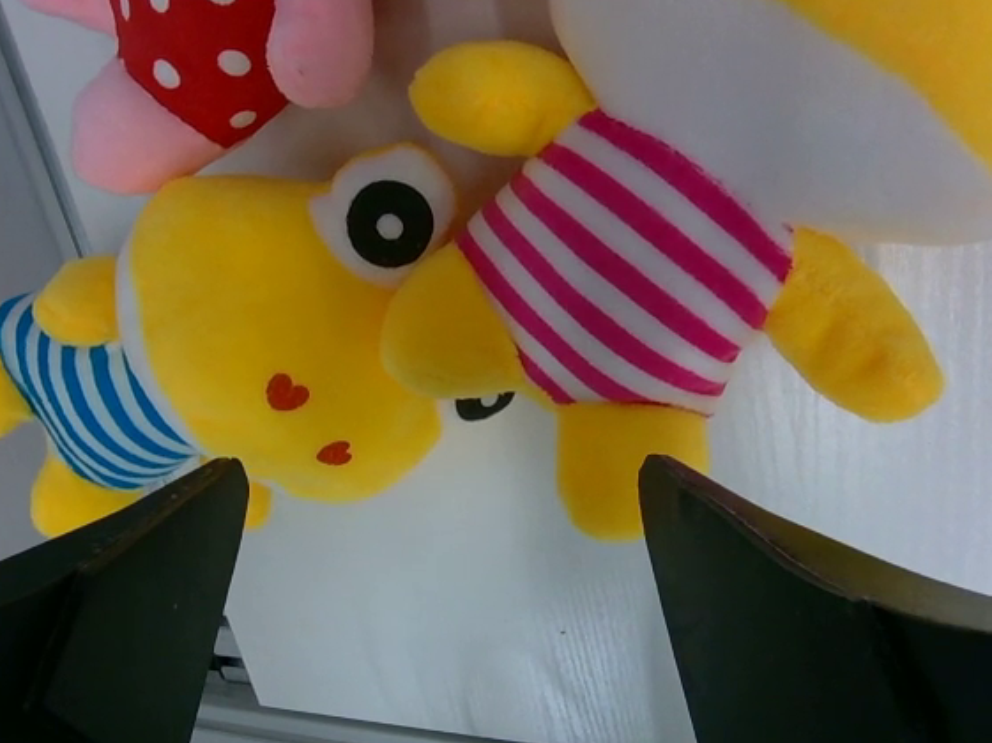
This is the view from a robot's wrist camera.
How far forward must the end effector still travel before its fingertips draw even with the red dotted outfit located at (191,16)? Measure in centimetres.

10.9

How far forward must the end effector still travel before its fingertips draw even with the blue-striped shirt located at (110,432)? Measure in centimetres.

6.0

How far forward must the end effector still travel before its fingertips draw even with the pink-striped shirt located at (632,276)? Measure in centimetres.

3.8

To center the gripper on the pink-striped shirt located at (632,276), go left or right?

right

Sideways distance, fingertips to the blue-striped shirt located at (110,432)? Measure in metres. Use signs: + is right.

-0.116

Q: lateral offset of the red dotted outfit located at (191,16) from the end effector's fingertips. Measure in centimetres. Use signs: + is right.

-6.7

